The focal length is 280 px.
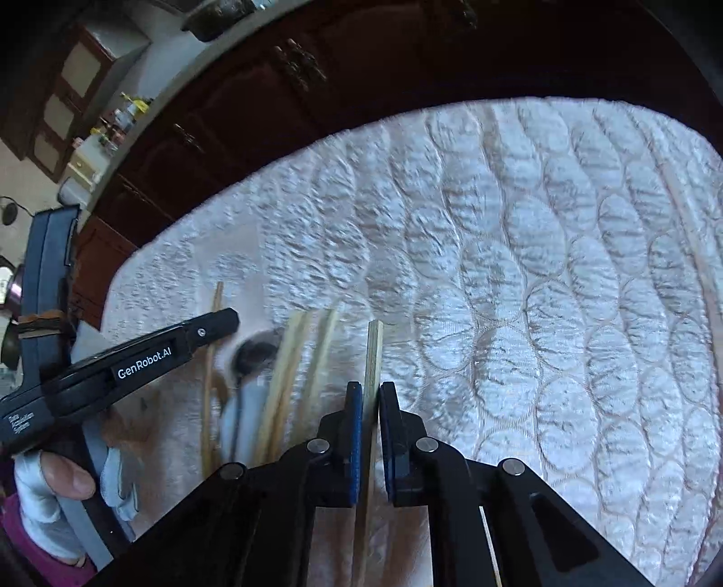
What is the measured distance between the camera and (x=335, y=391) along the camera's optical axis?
0.495 feet

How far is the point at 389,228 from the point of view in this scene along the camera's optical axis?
15.7cm

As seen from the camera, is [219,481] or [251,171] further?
[251,171]

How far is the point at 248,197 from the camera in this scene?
0.197 meters

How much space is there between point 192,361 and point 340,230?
0.170 m

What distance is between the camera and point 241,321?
20.3 cm

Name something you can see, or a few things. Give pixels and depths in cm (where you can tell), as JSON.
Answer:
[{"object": "metal spoon", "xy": [252, 354], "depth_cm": 18.6}, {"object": "pale chopstick", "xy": [373, 347]}]

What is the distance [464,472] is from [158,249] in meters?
0.363

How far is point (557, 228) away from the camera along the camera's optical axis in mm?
115

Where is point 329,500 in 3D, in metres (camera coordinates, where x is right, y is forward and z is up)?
(-0.010, 0.067, -0.051)

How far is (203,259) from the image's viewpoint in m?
0.230

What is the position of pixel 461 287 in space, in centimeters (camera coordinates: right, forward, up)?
(5.1, 13.9, 1.7)

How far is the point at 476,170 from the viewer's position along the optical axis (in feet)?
0.429

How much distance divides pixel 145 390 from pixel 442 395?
0.946ft

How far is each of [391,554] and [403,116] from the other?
25.3 cm

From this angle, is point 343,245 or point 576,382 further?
point 343,245

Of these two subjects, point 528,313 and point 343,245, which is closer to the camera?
point 528,313

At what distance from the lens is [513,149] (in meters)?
0.120
